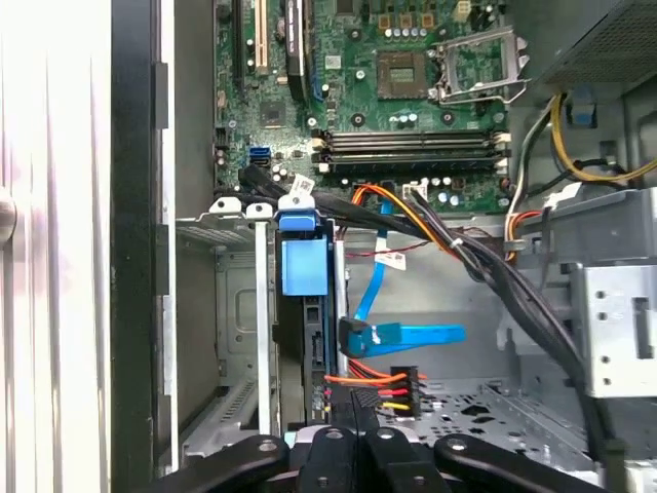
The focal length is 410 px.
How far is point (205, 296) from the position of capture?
0.322m

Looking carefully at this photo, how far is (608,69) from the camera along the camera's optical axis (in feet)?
0.987

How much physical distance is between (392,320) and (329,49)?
0.244m

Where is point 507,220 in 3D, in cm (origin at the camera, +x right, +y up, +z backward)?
(14.9, 2.5, -33.2)

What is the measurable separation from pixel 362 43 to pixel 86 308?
33.9cm

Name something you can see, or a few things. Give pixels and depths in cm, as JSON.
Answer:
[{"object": "motherboard", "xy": [411, 61], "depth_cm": 35.2}]

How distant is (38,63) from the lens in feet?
1.216

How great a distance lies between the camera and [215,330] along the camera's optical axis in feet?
1.137

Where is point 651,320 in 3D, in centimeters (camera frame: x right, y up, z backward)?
(15.6, -3.4, -19.3)

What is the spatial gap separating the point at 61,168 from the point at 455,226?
0.358 metres

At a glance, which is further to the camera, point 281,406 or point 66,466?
point 66,466

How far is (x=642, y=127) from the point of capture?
13.66 inches

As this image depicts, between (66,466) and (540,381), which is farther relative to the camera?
(66,466)

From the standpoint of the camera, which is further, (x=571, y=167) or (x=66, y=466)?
(x=66, y=466)

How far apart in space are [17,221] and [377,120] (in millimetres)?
335

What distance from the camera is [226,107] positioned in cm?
35.0

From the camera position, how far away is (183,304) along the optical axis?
265mm

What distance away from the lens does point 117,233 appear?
0.183 m
